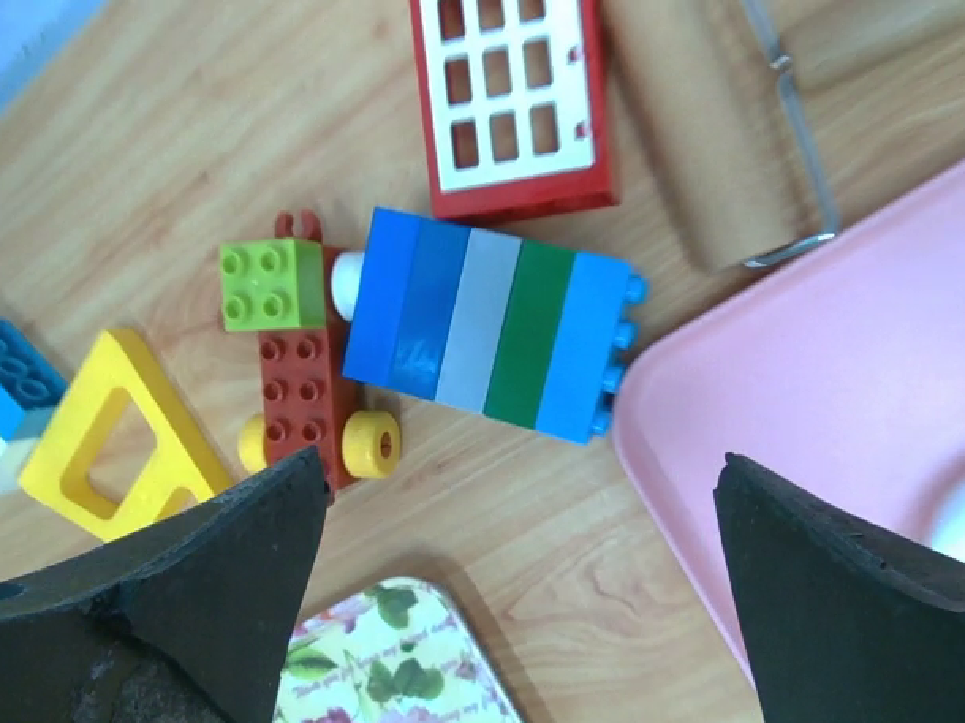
**To set a sponge in the opposite half of the image from the wooden rolling pin at column 698, row 75, should the robot put it in the left or right half?
(1) left
(2) right**
1

**If the photo were rotated a quarter turn counterclockwise, would the wooden rolling pin at column 698, row 75 end up nearer the bottom or top?
(1) top
(2) bottom**
1

